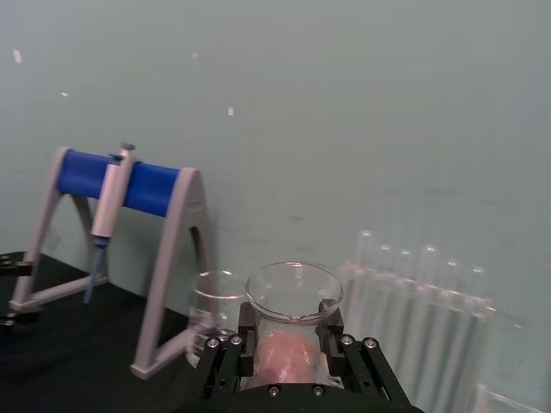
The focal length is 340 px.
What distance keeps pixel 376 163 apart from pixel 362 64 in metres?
0.12

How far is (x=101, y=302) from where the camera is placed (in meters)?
0.61

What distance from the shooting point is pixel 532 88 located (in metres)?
0.34

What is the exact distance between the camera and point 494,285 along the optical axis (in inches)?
14.76

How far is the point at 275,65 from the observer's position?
1.549ft

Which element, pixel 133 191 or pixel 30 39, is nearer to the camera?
pixel 133 191

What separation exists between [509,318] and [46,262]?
861 mm

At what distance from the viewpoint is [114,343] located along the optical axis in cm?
49.9

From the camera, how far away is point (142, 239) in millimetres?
640

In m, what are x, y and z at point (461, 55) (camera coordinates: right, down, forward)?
(0.205, -0.165, 0.365)

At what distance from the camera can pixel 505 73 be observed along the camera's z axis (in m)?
0.35

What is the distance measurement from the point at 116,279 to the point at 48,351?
0.23m

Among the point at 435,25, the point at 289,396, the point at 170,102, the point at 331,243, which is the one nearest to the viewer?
the point at 289,396

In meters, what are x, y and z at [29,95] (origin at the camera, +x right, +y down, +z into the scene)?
(-0.556, -0.255, 0.766)

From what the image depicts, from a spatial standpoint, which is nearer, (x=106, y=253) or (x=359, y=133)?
(x=359, y=133)

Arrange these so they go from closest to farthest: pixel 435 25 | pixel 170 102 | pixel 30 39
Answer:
pixel 435 25, pixel 170 102, pixel 30 39

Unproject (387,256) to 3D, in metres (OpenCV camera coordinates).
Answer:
(0.142, 0.062, 0.420)

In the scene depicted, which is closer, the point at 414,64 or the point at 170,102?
the point at 414,64

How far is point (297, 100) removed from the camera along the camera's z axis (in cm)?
46.2

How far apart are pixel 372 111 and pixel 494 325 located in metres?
0.29

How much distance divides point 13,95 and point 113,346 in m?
0.68

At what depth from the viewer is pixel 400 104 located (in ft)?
1.31

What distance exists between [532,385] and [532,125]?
28.2 cm
